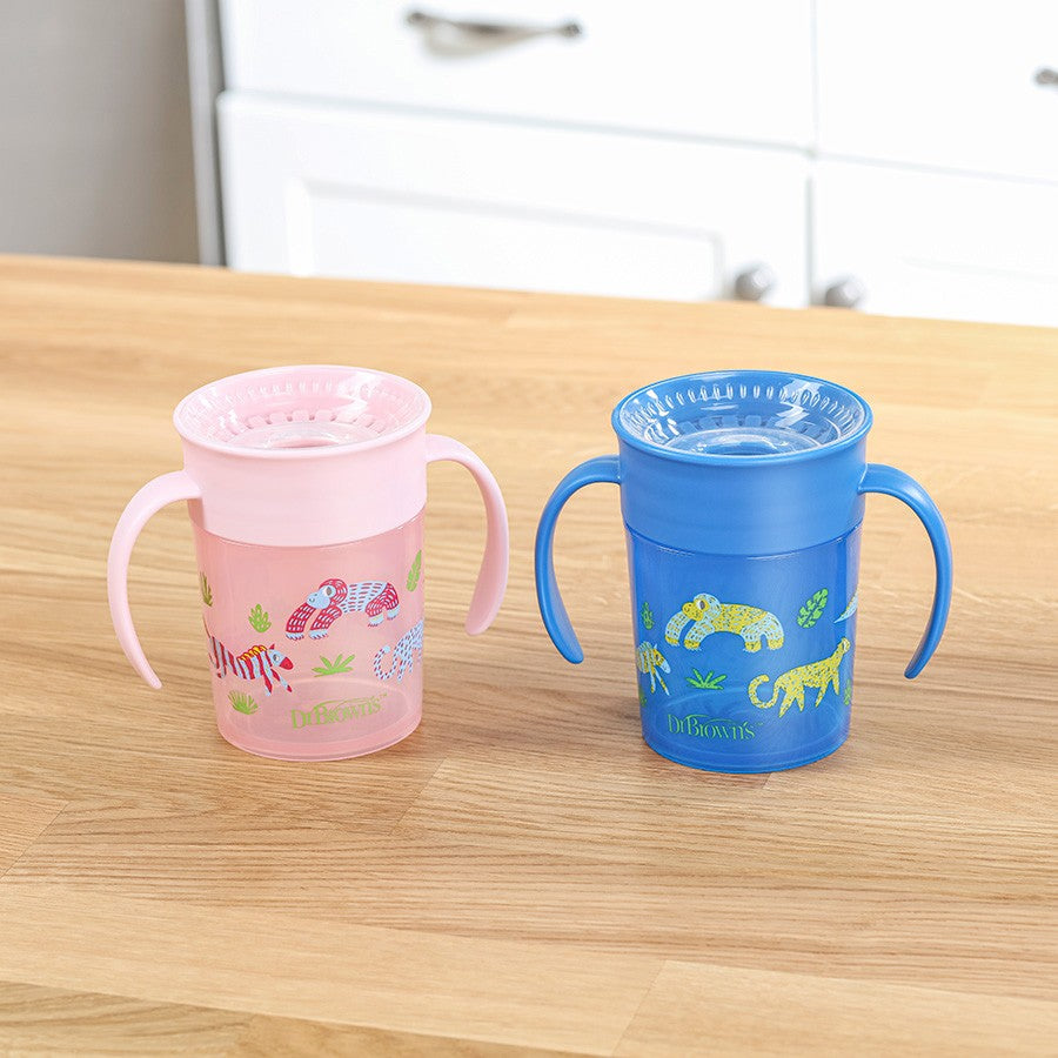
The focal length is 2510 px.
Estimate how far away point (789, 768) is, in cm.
77.1
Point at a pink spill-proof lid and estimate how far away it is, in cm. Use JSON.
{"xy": [302, 412], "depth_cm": 79.4}
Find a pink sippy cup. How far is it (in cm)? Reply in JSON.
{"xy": [308, 556], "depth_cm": 75.4}
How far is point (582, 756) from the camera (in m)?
0.783
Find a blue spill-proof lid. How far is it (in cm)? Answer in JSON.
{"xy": [742, 417], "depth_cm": 77.3}
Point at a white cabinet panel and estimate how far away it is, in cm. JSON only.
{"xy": [502, 202], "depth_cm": 201.0}
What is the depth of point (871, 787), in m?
0.760
